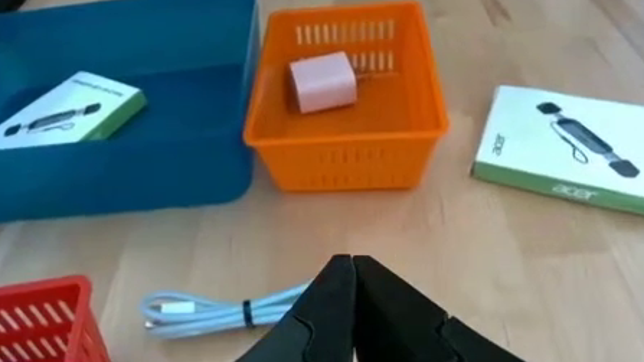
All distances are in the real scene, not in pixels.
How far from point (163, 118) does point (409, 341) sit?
1.127 feet

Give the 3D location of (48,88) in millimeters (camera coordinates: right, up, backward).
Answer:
(-251, 85, -415)

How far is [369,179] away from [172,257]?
129mm

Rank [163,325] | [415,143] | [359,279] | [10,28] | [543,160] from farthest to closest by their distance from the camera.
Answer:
[10,28] > [543,160] > [415,143] > [163,325] > [359,279]

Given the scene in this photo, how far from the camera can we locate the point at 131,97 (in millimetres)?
363

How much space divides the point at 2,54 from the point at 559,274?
458 millimetres

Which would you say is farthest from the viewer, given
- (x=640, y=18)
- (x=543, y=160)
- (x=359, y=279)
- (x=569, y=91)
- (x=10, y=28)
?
(x=640, y=18)

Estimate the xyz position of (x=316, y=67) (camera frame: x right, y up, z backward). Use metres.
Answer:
(-0.005, 0.084, -0.350)

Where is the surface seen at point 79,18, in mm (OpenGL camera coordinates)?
(-203, 137, -383)

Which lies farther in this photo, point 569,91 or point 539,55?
point 539,55

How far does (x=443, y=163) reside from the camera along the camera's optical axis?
0.314 meters

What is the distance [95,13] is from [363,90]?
23.1 centimetres

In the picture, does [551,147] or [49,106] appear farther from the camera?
[49,106]

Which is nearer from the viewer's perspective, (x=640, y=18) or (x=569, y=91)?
(x=569, y=91)

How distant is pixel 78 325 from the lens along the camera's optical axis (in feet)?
0.617

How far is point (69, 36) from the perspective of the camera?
392 millimetres

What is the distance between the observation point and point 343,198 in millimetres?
300

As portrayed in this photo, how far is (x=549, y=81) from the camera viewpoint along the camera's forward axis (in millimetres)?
366

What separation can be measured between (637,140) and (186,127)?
1.001ft

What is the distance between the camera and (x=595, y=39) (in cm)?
40.0

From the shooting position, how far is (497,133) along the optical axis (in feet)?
1.010

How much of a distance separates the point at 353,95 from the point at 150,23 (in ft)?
0.613

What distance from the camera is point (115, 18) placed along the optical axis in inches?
15.15
